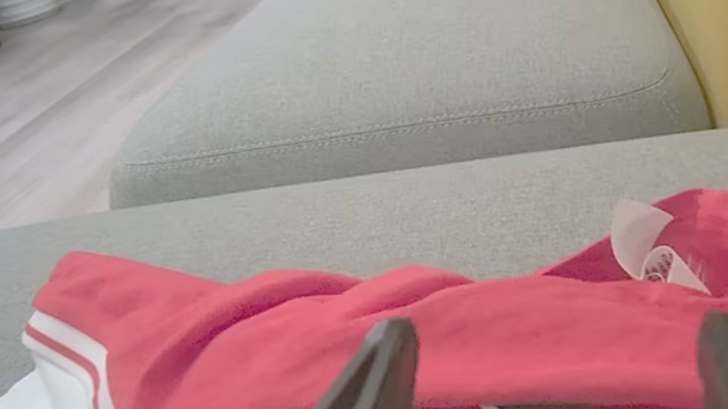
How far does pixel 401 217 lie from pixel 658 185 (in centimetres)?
13.6

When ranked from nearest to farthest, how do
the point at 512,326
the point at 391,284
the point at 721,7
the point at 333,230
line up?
the point at 512,326
the point at 391,284
the point at 333,230
the point at 721,7

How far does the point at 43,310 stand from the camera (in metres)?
0.337

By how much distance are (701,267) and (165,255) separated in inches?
11.55

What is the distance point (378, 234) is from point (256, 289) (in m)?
0.121

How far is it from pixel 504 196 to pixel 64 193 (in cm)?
142.9

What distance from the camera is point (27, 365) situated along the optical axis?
1.149 ft

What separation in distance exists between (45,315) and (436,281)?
20.3 cm

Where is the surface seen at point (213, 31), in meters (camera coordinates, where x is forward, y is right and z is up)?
(2.589, -0.476, 0.568)

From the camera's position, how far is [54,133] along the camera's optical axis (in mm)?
2019

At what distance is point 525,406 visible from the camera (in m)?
0.156

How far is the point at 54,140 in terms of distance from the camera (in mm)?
1957

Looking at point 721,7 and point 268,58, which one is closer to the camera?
point 721,7

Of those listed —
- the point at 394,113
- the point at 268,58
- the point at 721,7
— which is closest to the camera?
the point at 721,7

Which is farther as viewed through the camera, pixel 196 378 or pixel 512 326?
pixel 196 378

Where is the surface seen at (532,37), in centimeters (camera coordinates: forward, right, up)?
(64.9, 15.5, 15.7)

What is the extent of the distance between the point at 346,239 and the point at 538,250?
4.21 inches

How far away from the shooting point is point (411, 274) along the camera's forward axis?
0.212 m

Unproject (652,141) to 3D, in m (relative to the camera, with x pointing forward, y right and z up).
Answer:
(0.403, 0.173, 0.040)

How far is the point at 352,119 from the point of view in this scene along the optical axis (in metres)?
0.636

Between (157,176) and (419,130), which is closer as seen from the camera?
(419,130)

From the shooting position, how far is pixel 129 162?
0.701 meters

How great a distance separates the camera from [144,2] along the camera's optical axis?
3.293m
